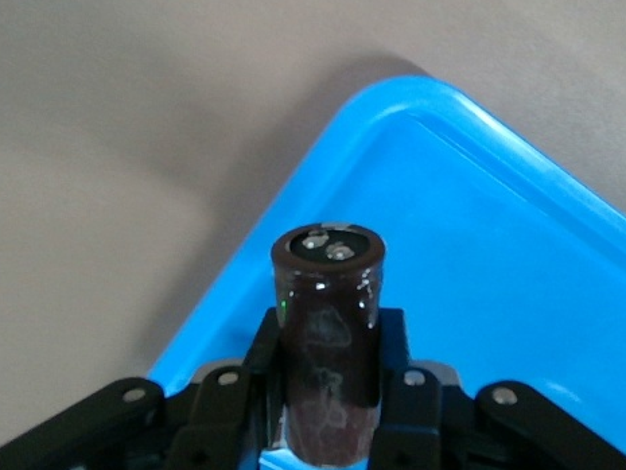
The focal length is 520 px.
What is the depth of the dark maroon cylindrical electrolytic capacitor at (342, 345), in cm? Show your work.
Real size ~ 2.5 cm
Edge pixels: (282, 345), (377, 345)
Size in pixels = 377 - 282 = 95 px
Depth = focal length * real size / size in pixels = 520 * 2.5 / 95 = 13.7 cm
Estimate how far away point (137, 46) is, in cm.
23.2
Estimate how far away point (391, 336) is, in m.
0.141
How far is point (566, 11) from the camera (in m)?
0.234
